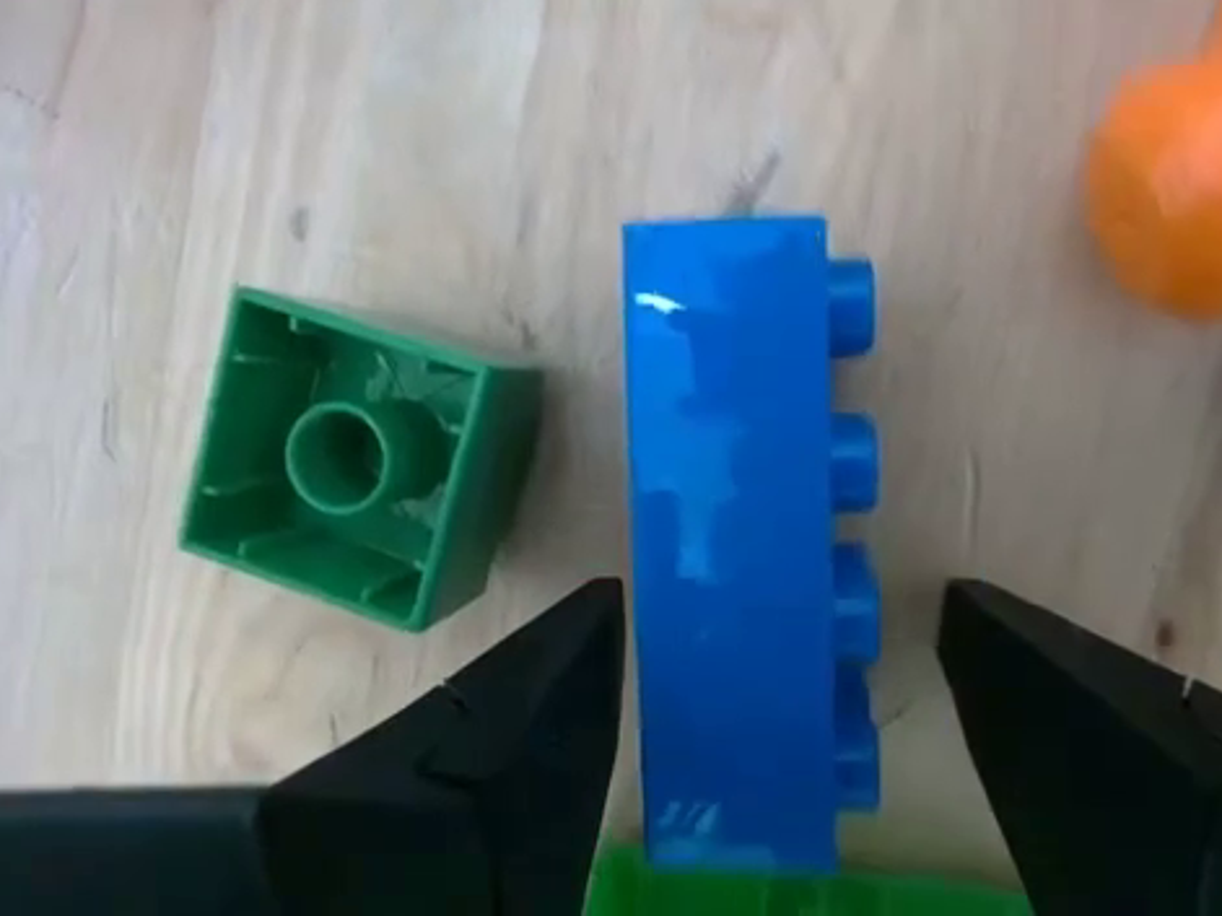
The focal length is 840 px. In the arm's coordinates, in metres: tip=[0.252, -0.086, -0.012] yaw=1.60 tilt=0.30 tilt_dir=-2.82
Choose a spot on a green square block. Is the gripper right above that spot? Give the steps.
Green square block: pixel (346, 455)
Where the gripper would land: (780, 603)
Error right in the picture ≈ -0.053 m
Error up in the picture ≈ 0.021 m
Picture right, in the arm's axes = (cos(yaw), sin(yaw)) = (cos(1.60), sin(1.60)) = (-0.029, 1.000)
Picture up, in the arm's axes = (-sin(yaw), cos(yaw)) = (-1.000, -0.029)
Move = error right × picture right + error up × picture up = -0.053 × (-0.029, 1.000) + 0.021 × (-1.000, -0.029) = (-0.019, -0.054) m
New position = tip + move = (0.252, -0.086) + (-0.019, -0.054) = (0.233, -0.140) m
Distance to move = √((-0.019)² + (-0.054)²) = 0.057 m
Lined up (within 0.02 m)? 0.057 ≥ 0.02, so no
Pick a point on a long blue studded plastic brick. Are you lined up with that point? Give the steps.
Long blue studded plastic brick: pixel (745, 530)
Where the gripper would land: (780, 603)
Error right in the picture ≈ -0.004 m
Error up in the picture ≈ 0.014 m
Picture right, in the arm's axes = (cos(yaw), sin(yaw)) = (cos(1.60), sin(1.60)) = (-0.029, 1.000)
Picture up, in the arm's axes = (-sin(yaw), cos(yaw)) = (-1.000, -0.029)
Move = error right × picture right + error up × picture up = -0.004 × (-0.029, 1.000) + 0.014 × (-1.000, -0.029) = (-0.014, -0.004) m
New position = tip + move = (0.252, -0.086) + (-0.014, -0.004) = (0.238, -0.090) m
Distance to move = √((-0.014)² + (-0.004)²) = 0.015 m
Lined up (within 0.02 m)? 0.015 < 0.02, so yes
